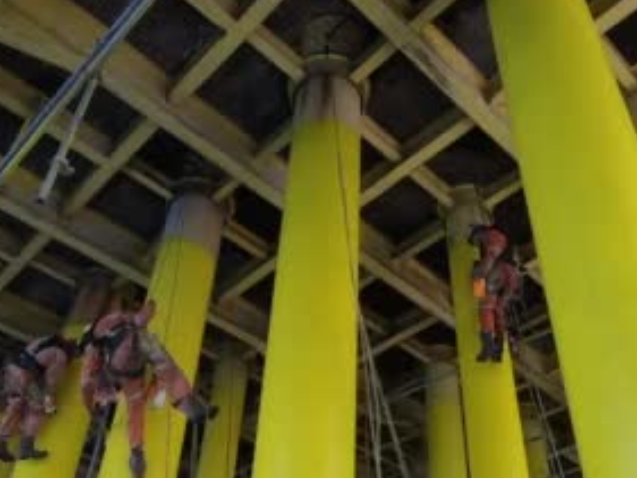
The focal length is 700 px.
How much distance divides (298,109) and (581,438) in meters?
3.98

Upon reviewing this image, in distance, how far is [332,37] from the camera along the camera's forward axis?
6.11 metres

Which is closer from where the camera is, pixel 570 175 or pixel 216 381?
pixel 570 175

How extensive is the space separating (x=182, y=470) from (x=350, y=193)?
7.88 m

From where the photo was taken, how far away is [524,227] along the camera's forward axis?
314 inches

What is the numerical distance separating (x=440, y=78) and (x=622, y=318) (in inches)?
148

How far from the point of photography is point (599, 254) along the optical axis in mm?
2753

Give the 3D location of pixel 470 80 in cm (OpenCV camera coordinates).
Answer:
(132, -136, 611)

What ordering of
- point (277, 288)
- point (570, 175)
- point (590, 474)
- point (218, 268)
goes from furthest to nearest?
point (218, 268), point (277, 288), point (570, 175), point (590, 474)

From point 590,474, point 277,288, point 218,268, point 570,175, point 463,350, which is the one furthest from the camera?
point 218,268

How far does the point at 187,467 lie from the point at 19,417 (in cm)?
482

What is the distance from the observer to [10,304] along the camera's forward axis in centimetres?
907

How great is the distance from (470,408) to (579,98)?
399 centimetres

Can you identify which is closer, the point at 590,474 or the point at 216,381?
the point at 590,474

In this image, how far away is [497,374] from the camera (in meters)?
6.53

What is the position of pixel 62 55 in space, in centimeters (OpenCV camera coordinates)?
(-206, -147, 585)

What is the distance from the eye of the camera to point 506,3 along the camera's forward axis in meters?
4.06

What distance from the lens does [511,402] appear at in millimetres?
6428

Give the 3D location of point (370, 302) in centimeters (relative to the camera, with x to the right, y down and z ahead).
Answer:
(68, 83, 905)

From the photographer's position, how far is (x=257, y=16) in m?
5.81

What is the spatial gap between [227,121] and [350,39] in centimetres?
144

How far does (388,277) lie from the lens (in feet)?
26.0

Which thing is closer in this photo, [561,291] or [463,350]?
[561,291]
